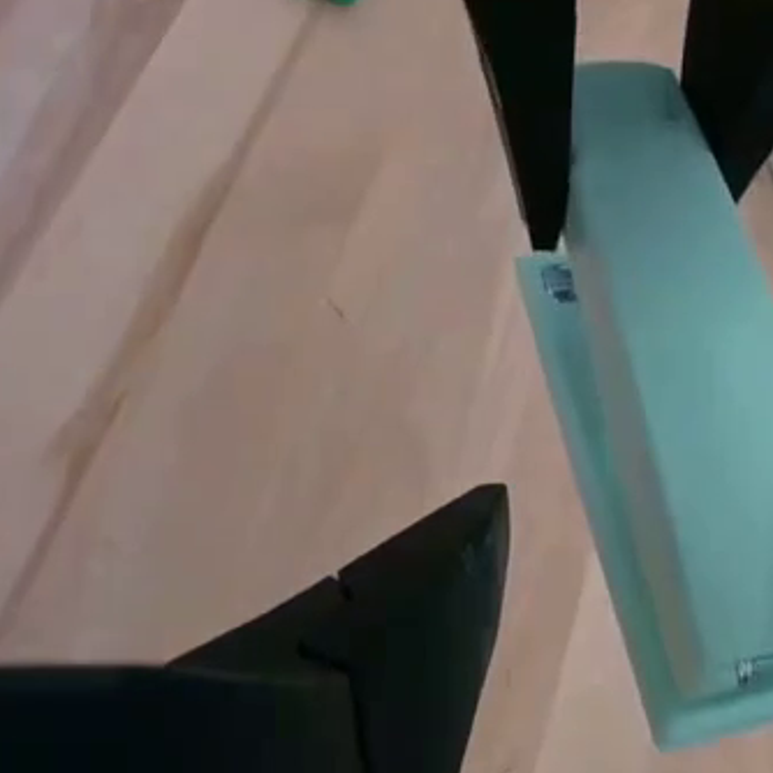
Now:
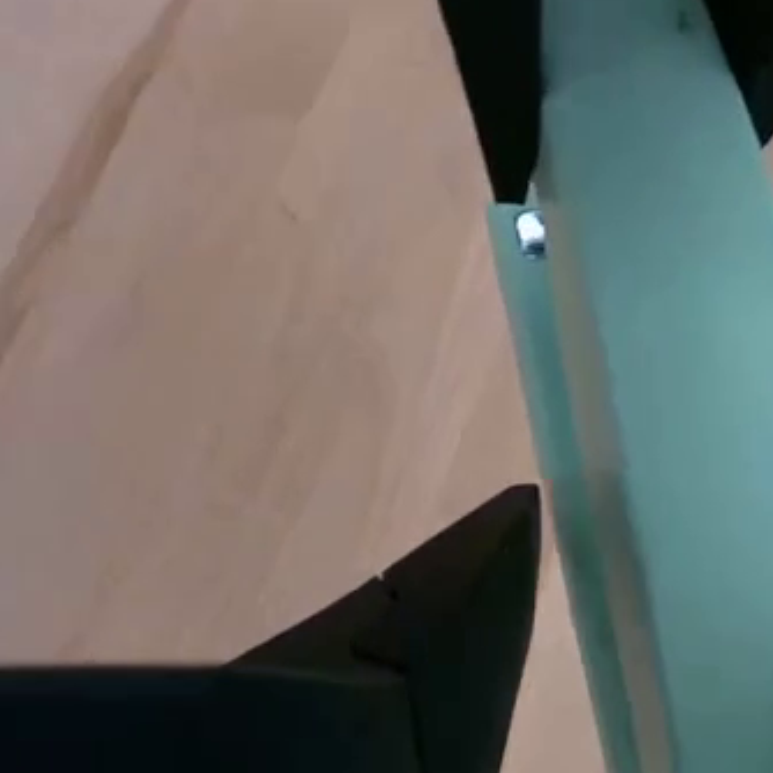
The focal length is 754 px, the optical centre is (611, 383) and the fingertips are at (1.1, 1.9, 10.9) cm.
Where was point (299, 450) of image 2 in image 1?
[350, 517]
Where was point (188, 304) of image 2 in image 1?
[254, 394]
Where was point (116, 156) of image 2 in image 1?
[197, 268]
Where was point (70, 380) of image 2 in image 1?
[154, 463]
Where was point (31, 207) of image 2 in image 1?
[122, 320]
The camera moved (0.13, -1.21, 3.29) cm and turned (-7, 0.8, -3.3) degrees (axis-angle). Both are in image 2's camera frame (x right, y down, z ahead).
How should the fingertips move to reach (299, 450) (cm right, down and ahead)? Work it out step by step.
Same point in image 1: (350, 517)
Lens distortion: small
Without the rotation = (350, 517) rotated by (7, -0.8, 3.3) degrees = (337, 409)
Disparity in y = 409 - 450 = -41 px
Pixels from centre = 409 - 383 = 26 px
Depth = (focal length * move down - pixels from centre * move ahead) / disparity = (754 * (-1.21) - 26 * 3.29) / (-41) = (-912.34 - 85.54) / (-41) = -997.88 / (-41) = 24.3 cm
Right of the camera = (x - centre x) * depth / focal length = (299 - 611) * 24.3 / 754 = -10.1 cm
Down from the camera = (y - centre y) * depth / focal length = (450 - 383) * 24.3 / 754 = 2.2 cm
From the fingertips = (right, down, depth) - fingertips = (-10.1, 2.2, 24.3) - (1.1, 1.9, 10.9) = (-11.2, 0.3, 13.4) cm
Between the fingers? no
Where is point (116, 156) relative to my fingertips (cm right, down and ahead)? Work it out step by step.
Same point in image 1: (197, 268)
Lens distortion: small
Without the rotation = (197, 268) rotated by (7, -0.8, 3.3) degrees = (181, 145)
Disparity in x = 181 - 116 = 65 px
Pixels from centre = 181 - 611 = -430 px
Depth = (focal length * move right - pixels from centre * move ahead) / disparity = (754 * 0.13 - (-430) * 3.29) / 65 = (98.02 - (-1414.7)) / 65 = 1512.72 / 65 = 23.3 cm
Right of the camera ≈ -15.5 cm
Down from the camera ≈ -7.1 cm
From the fingertips = (right, down, depth) - fingertips = (-15.5, -7.1, 23.3) - (1.1, 1.9, 10.9) = (-16.6, -9.0, 12.4) cm
Between the fingers? no
